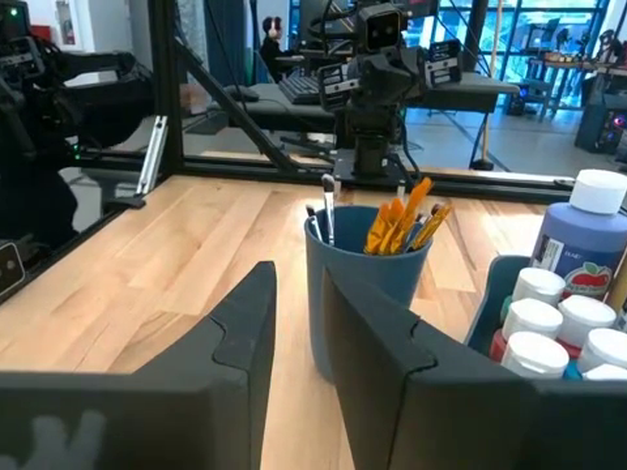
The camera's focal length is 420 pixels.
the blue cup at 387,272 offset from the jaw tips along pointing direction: 0.130 m.
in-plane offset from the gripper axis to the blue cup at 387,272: Right: 0.061 m / down: 0.051 m.
